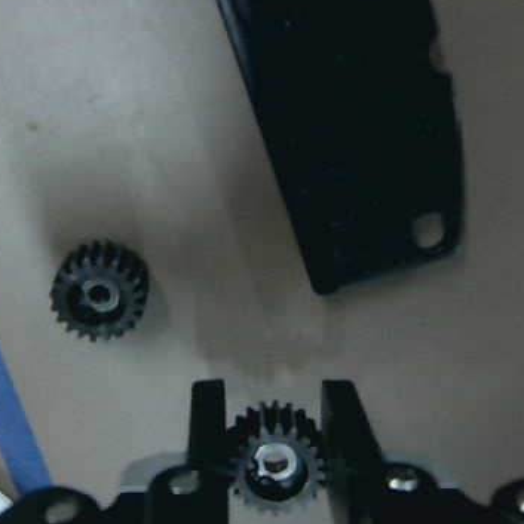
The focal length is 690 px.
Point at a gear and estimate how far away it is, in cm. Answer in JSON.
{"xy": [101, 284], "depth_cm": 15.7}
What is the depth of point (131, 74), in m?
0.15
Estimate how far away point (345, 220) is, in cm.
15.1
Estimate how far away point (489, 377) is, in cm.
17.4
